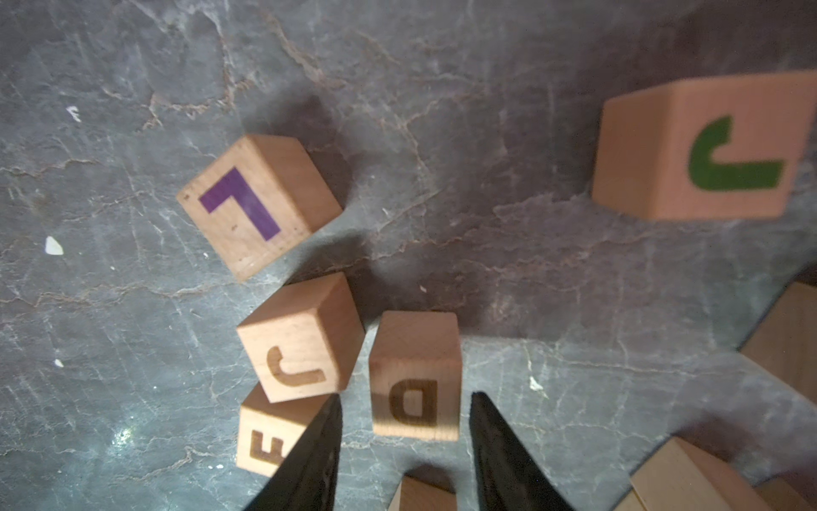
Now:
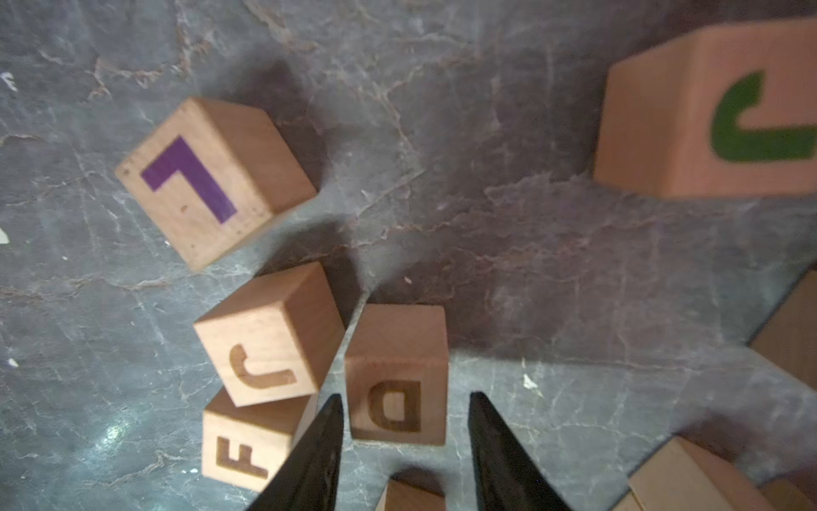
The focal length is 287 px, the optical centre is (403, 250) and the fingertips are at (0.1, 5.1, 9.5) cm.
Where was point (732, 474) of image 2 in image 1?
[729, 474]
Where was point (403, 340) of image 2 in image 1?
[421, 344]
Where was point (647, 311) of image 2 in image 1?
[644, 318]
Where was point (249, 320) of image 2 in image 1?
[286, 325]
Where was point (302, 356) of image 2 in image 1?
[331, 357]
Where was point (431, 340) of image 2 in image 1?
[446, 343]
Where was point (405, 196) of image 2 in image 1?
[421, 213]
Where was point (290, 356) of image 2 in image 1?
[321, 357]
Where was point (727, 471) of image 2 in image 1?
[724, 470]
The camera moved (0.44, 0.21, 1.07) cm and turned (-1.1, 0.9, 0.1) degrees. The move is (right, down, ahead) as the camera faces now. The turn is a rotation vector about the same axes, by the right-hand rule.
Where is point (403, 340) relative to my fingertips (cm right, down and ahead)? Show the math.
In image 1: (421, 344)
Lens distortion: small, but non-square pixels can throw off triangulation
Depth by eye: about 8.8 cm
Right of the camera: about 0.0 cm
Down from the camera: about 2.6 cm
From the fingertips = (right, down, depth) - fingertips = (0.0, 2.6, 8.8) - (0.1, 5.1, 9.5) = (-0.1, -2.5, -0.7) cm
Between the fingers? no
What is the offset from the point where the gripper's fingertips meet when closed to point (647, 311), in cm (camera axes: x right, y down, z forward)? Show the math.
In image 1: (644, 318)
Lens distortion: small, but non-square pixels can throw off triangulation
Depth by eye: about 10.0 cm
Right of the camera = (x - centre x) * depth / focal length = (647 - 403) * 10.0 / 287 = 8.5 cm
Down from the camera = (y - centre y) * depth / focal length = (311 - 250) * 10.0 / 287 = 2.1 cm
From the fingertips = (right, down, depth) - fingertips = (8.5, 2.1, 10.0) - (0.1, 5.1, 9.5) = (8.4, -3.0, 0.5) cm
Between the fingers? no
